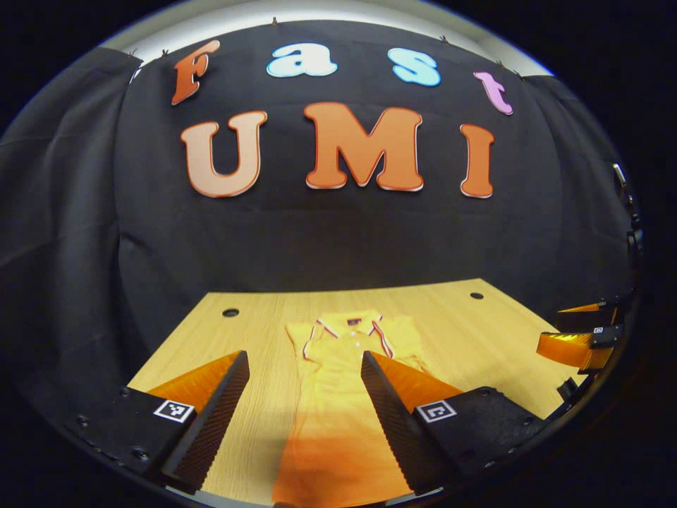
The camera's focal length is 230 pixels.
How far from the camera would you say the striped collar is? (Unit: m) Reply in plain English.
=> That's 0.534 m.
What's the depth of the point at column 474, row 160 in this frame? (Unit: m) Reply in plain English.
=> Looks like 0.610 m.
